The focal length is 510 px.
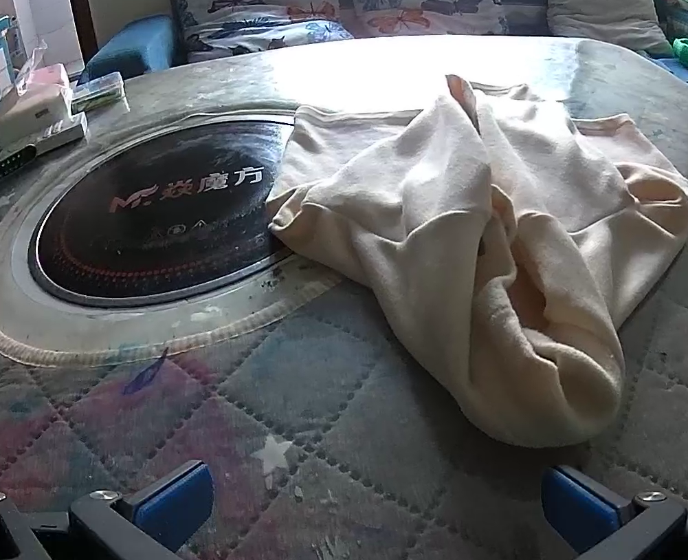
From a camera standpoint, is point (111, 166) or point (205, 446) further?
point (111, 166)

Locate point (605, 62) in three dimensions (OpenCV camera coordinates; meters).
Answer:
(0.335, -0.300, 0.571)

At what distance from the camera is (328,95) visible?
46.3 centimetres

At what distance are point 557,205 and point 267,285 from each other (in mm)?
150

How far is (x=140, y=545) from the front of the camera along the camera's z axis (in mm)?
74

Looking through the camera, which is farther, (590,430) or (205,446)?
(205,446)

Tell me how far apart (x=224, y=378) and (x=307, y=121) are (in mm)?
269

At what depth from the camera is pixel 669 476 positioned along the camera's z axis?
0.502ft

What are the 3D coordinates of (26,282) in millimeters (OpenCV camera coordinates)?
(-207, -5, 287)

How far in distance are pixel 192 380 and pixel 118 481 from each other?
0.054 metres

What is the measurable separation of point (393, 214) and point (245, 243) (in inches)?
3.89

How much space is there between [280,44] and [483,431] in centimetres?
171.6

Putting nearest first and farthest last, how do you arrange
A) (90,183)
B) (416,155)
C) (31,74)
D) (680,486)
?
(680,486) → (416,155) → (90,183) → (31,74)

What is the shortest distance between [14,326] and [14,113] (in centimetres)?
32.0

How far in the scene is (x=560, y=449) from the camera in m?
0.168

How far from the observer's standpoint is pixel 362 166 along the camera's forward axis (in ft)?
0.851

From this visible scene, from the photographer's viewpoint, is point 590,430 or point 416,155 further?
point 416,155

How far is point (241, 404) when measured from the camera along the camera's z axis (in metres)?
0.196

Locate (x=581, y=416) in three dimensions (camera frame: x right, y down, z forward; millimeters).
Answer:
(77, 43, 149)

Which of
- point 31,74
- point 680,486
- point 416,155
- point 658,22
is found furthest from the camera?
point 658,22

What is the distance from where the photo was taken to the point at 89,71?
1247 mm

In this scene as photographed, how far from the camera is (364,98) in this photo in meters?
0.454

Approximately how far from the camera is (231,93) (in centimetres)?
49.7
